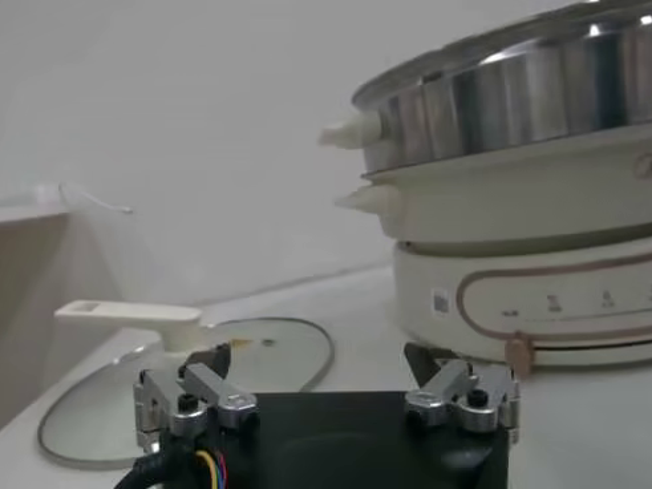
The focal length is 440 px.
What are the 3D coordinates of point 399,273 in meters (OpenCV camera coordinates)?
(0.065, 0.026, 0.402)

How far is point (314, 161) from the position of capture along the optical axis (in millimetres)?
710

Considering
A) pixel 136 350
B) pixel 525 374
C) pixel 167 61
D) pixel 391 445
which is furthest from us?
pixel 167 61

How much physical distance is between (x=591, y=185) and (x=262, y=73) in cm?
53.9

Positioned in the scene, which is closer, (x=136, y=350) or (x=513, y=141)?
(x=513, y=141)

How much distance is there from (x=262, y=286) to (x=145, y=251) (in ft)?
0.67

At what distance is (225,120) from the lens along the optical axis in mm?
689

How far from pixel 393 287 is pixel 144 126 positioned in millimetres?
462

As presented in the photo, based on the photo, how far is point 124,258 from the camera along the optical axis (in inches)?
27.87

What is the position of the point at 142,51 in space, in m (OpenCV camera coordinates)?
(-0.287, -0.302, 0.663)

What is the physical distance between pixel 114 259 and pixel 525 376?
2.088ft

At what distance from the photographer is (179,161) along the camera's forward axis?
0.69 metres

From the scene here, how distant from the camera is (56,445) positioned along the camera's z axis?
1.120 ft

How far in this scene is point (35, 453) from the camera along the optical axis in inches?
13.26

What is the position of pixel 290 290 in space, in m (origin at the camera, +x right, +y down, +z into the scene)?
(-0.059, 0.074, 0.705)

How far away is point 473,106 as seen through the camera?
0.956 ft

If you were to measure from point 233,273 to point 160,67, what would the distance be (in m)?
0.35

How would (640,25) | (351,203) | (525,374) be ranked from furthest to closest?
(351,203) > (525,374) > (640,25)

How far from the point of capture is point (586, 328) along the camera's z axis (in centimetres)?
28.8

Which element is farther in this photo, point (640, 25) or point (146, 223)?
point (146, 223)

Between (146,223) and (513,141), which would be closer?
(513,141)

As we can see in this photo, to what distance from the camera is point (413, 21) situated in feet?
2.28

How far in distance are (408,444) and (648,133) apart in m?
0.24
